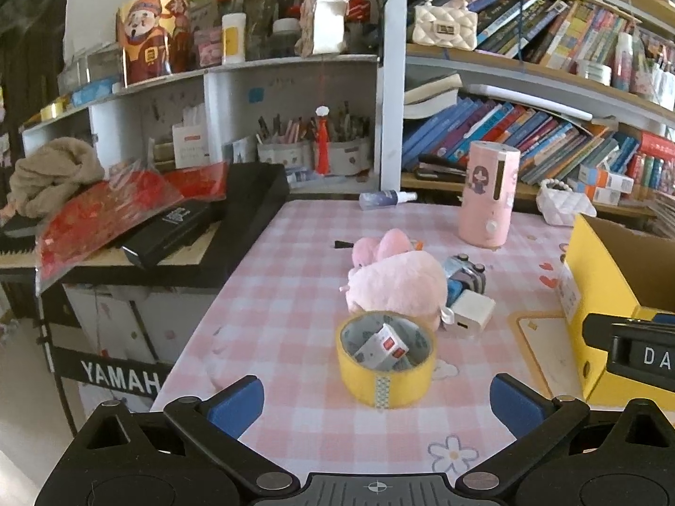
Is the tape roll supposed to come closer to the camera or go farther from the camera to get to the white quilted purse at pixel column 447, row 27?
farther
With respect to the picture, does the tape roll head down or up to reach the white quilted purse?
up
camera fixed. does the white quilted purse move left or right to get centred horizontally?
left
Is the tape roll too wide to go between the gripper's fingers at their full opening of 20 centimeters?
no
